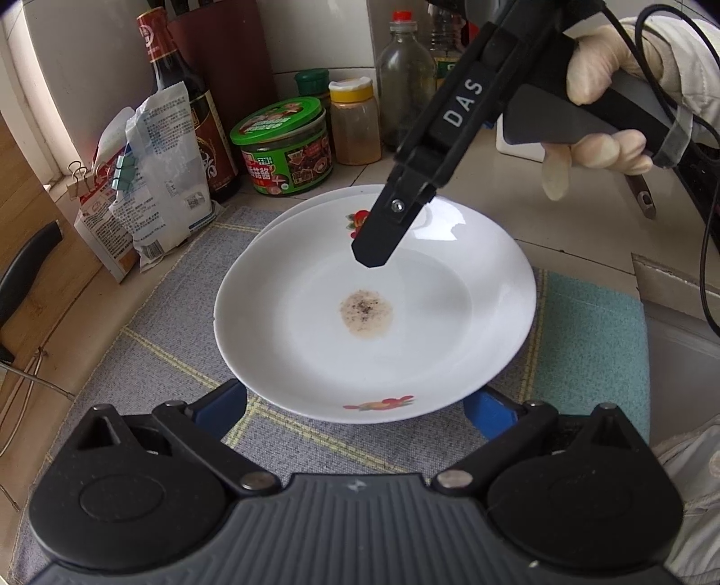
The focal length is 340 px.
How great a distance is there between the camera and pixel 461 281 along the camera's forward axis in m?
0.180

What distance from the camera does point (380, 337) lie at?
0.173 meters

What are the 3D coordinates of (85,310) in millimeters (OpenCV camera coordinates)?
(-297, 10, 278)

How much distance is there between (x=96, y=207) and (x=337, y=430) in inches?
12.41

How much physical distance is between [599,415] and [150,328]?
30.3cm

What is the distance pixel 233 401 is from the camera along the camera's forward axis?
0.117 meters

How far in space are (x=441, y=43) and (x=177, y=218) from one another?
1.257 feet

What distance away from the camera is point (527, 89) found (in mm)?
120

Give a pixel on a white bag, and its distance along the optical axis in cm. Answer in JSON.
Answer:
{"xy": [158, 167], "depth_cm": 26.0}

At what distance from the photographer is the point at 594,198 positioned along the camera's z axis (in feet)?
0.958

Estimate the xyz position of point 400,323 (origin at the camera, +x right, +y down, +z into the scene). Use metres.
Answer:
(0.023, 0.012, 0.176)

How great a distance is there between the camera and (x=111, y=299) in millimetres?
282

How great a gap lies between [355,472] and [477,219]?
0.520 feet

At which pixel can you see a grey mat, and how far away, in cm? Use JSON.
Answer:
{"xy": [149, 351], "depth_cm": 23.3}

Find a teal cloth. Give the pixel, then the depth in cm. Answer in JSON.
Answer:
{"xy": [594, 342], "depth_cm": 19.1}

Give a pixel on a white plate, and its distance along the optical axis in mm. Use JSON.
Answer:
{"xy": [405, 315], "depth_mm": 179}

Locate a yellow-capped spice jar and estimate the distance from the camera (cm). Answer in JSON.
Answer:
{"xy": [353, 122], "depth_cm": 32.6}

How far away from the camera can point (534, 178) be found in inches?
12.55

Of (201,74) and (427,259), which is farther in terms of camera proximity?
(201,74)

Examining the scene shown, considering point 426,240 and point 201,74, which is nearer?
point 426,240

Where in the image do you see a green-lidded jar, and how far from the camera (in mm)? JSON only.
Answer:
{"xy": [284, 149], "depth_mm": 295}

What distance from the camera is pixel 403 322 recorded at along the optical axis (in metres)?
0.177

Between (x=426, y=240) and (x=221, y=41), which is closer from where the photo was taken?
(x=426, y=240)
